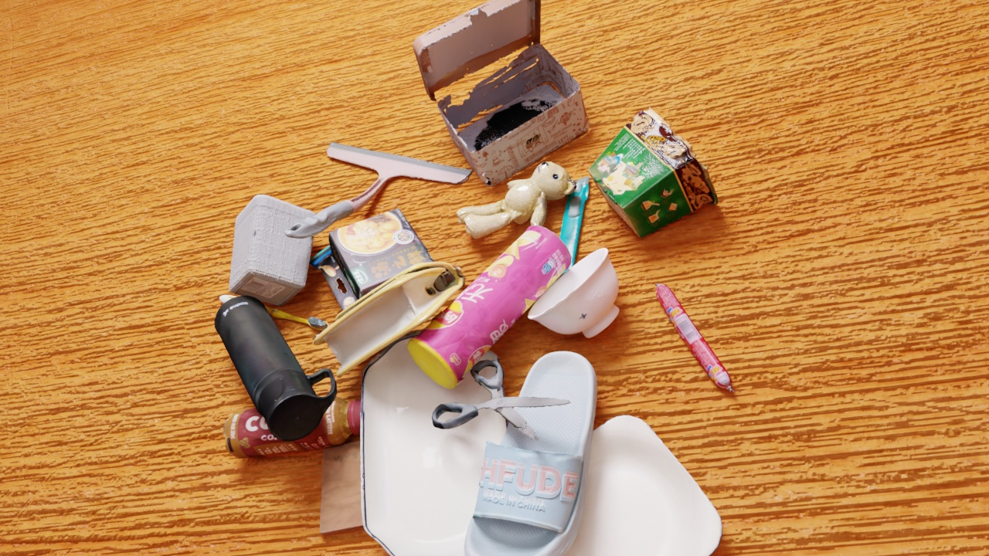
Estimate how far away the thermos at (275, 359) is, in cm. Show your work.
Edges: (224, 295), (308, 435)
True size across the view ≈ 19.5 cm
Apparent size = sqrt((308 - 224)^2 + (435 - 295)^2) = 163 px
Focal length ≈ 710 px
Depth = focal length * true size / apparent size = 710 * 19.5 / 163 = 84.9 cm
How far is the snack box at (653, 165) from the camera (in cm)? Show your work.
Edges: (636, 113), (699, 208)
True size across the view ≈ 13.8 cm
Apparent size = sqrt((699 - 636)^2 + (208 - 113)^2) = 114 px
Depth = focal length * true size / apparent size = 710 * 13.8 / 114 = 85.9 cm
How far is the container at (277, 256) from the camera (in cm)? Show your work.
Edges: (278, 199), (265, 302)
True size across the view ≈ 14.0 cm
Apparent size = sqrt((278 - 265)^2 + (302 - 199)^2) = 104 px
Depth = focal length * true size / apparent size = 710 * 14.0 / 104 = 95.6 cm
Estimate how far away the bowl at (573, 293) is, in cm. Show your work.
Edges: (608, 250), (537, 322)
True size across the view ≈ 11.5 cm
Apparent size = sqrt((608 - 537)^2 + (322 - 250)^2) = 101 px
Depth = focal length * true size / apparent size = 710 * 11.5 / 101 = 80.8 cm
